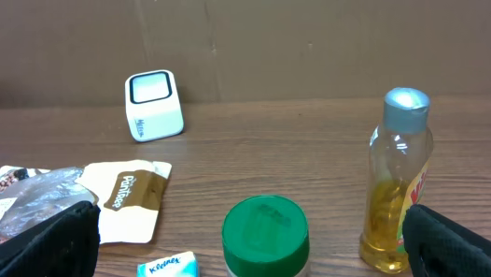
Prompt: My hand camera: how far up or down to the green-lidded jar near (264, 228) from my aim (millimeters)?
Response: down: 104 mm

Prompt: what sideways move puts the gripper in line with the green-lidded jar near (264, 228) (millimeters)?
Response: right: 4 mm

